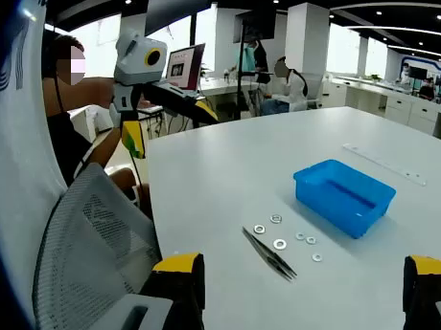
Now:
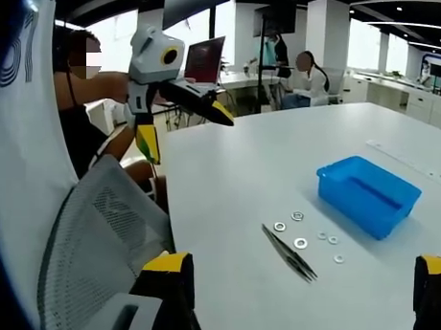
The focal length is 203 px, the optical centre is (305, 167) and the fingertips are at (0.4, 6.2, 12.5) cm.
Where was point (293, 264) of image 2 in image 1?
[273, 264]
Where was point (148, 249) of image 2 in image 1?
[134, 257]
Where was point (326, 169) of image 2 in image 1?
[302, 173]
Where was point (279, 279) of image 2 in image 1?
[260, 279]
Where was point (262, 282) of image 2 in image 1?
[244, 283]
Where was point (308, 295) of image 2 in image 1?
[289, 293]
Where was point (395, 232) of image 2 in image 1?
[371, 231]
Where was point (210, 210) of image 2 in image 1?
[193, 215]
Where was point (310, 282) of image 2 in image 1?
[290, 280]
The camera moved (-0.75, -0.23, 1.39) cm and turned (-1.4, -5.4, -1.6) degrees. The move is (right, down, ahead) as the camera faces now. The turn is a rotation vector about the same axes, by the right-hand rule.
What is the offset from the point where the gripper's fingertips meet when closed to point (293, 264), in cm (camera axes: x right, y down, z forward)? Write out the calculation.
In image 1: (273, 264)
Lens distortion: too large to triangulate
Depth by eye ≈ 25.3 cm
Right of the camera ≈ -1.7 cm
Down from the camera ≈ 13.2 cm
Offset = (right, down, depth) - fingertips = (-1.7, 13.2, 25.3) - (0.4, 6.2, 12.5) = (-2.1, 7.0, 12.8) cm
Is that point where the fingertips would close? no
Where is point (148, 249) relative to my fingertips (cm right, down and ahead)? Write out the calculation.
In image 1: (134, 257)
Lens distortion: too large to triangulate
Depth by eye ≈ 21.8 cm
Right of the camera ≈ -23.7 cm
Down from the camera ≈ 12.3 cm
Offset = (right, down, depth) - fingertips = (-23.7, 12.3, 21.8) - (0.4, 6.2, 12.5) = (-24.1, 6.1, 9.3) cm
Is that point where the fingertips would close? no
